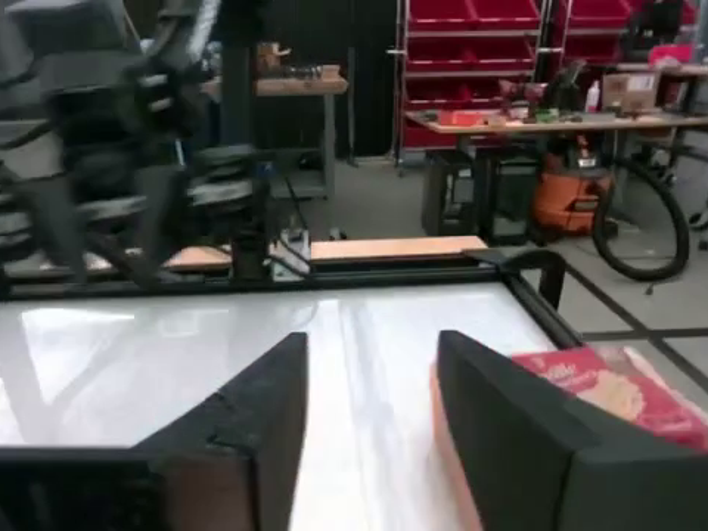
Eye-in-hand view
How far in the gripper's pointing direction does the red bag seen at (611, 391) lie beyond the fingertips, in inches?
Answer: approximately 8.2 inches
Does the red bag lie left or right of the jaws?
Answer: right
